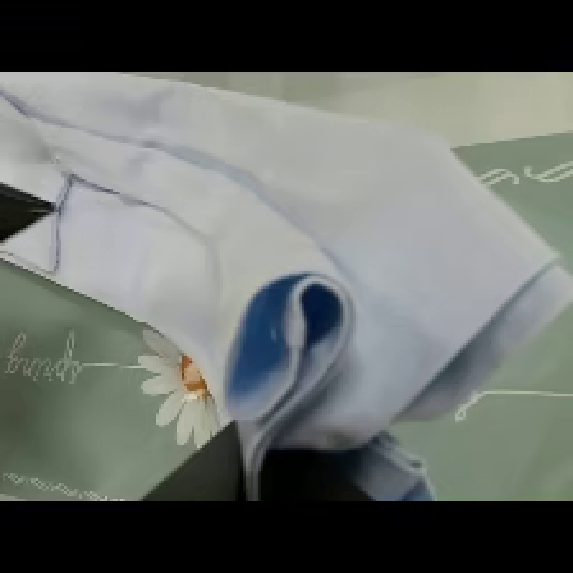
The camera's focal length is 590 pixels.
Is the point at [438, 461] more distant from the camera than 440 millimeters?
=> No
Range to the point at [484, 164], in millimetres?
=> Around 318 millimeters.
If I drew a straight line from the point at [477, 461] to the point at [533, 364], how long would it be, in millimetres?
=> About 64 millimeters, straight-line.
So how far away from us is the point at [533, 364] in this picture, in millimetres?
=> About 316 millimeters from the camera.
